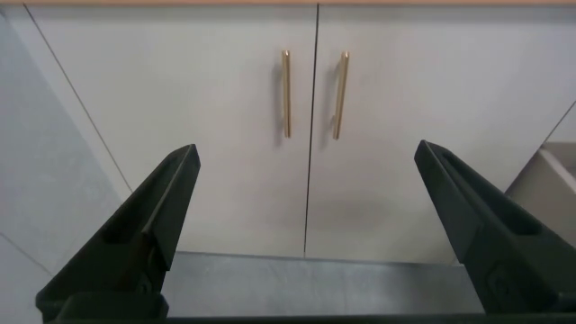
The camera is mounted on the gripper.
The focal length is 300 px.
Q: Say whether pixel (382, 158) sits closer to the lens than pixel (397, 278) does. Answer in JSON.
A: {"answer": true}
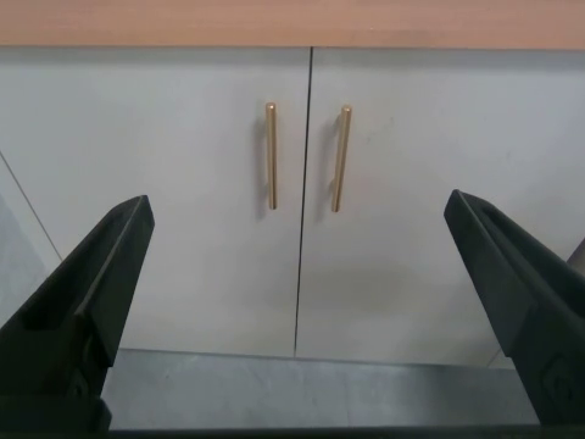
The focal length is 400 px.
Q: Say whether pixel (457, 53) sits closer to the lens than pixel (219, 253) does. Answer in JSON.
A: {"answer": true}
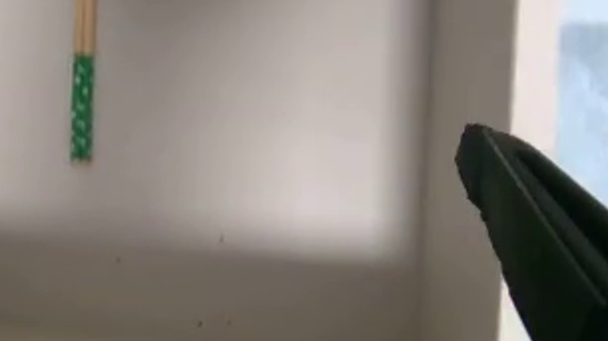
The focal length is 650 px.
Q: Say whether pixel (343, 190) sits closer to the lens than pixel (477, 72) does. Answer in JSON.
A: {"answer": false}
